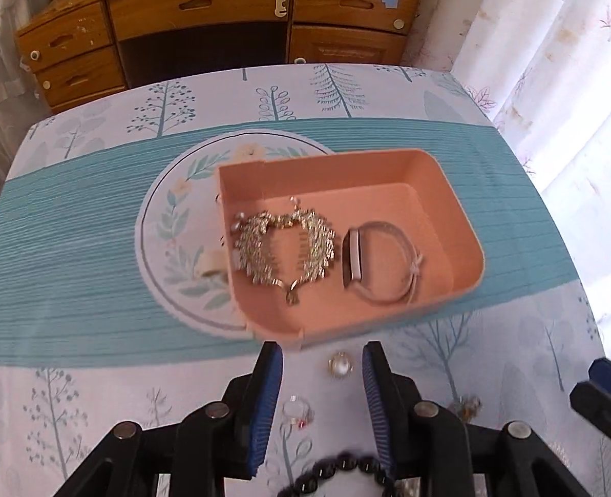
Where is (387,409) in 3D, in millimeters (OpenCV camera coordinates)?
(21, 42, 72)

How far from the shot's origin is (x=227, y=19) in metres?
0.640

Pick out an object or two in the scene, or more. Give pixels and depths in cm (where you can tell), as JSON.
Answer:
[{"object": "round pearl brooch", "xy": [340, 365], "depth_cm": 20.0}, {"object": "gold rhinestone hair comb", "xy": [286, 249], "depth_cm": 23.9}, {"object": "pale strap", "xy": [382, 266], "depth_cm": 24.0}, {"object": "ring", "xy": [296, 411]}, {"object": "pink tray", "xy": [455, 203], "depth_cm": 22.4}]

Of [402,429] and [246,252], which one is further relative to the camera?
[246,252]

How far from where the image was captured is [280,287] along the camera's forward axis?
223 millimetres

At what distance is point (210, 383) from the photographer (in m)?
0.192

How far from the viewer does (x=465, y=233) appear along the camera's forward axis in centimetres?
21.8

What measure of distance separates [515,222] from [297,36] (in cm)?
73.6

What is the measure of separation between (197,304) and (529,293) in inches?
11.34

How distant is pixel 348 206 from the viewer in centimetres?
26.4

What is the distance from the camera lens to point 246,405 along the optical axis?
78 millimetres

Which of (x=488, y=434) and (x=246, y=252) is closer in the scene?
(x=488, y=434)

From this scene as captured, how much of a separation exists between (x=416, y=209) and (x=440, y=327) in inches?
4.23

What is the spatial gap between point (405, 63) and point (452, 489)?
3.247 ft

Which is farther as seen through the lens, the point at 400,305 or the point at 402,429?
the point at 400,305

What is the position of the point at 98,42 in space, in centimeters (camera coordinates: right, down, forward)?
(-58.3, -58.0, 59.3)

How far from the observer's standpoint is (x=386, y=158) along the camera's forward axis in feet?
0.807

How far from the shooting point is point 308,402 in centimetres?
19.1
